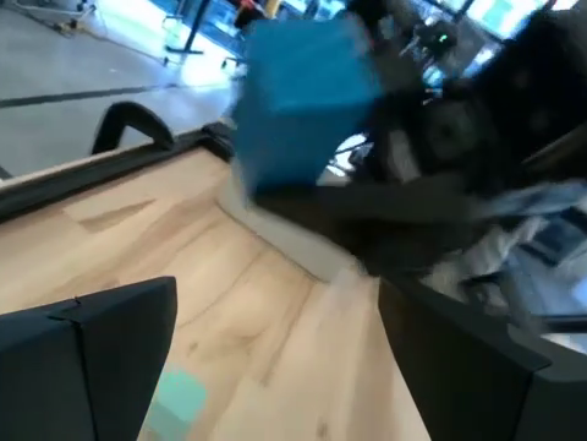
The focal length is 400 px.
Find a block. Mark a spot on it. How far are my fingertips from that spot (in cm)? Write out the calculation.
Where the fingertips would meet: pixel (278, 294), depth ≈ 11.0 cm
Block: pixel (308, 99), depth ≈ 10.1 cm
Ahead = object depth - fingertip depth = 10.1 - 11.0 = -0.9 cm
Right of the fingertips ≈ 0.7 cm
Down from the fingertips ≈ -5.1 cm
Distance = sqrt(ahead^2 + right^2 + down^2) = sqrt((-0.9)^2 + 0.7^2 + (-5.1)^2) = 5.2 cm
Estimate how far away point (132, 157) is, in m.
0.465
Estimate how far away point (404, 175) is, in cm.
18.2
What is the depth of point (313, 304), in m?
0.432
